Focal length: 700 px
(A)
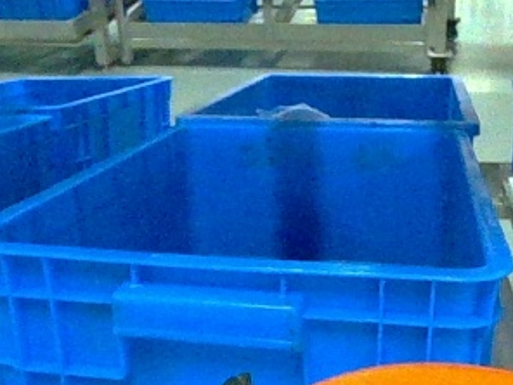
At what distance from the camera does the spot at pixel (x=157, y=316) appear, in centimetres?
37.8 centimeters.
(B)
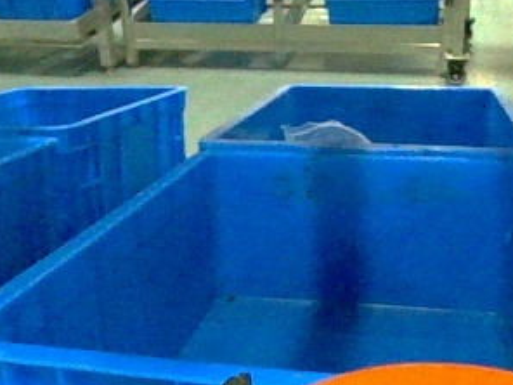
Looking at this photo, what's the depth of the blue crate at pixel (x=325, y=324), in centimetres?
66.8 centimeters.
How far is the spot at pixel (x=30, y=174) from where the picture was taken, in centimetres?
72.7 centimeters.
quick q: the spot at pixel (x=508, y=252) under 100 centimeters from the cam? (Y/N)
Y.
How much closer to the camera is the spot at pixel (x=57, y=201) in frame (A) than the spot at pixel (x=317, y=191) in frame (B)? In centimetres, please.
16.1 centimeters.
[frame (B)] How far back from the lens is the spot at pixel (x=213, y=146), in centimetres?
70.5 centimeters.
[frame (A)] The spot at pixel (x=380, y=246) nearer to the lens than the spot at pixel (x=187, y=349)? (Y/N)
N.
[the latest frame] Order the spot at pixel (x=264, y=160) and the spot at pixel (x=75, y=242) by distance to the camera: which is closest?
The spot at pixel (x=75, y=242).
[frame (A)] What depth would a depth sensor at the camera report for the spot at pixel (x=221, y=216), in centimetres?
81.1 centimeters.
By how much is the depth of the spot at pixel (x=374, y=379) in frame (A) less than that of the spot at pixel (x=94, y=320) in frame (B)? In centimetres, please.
36.9 centimeters.
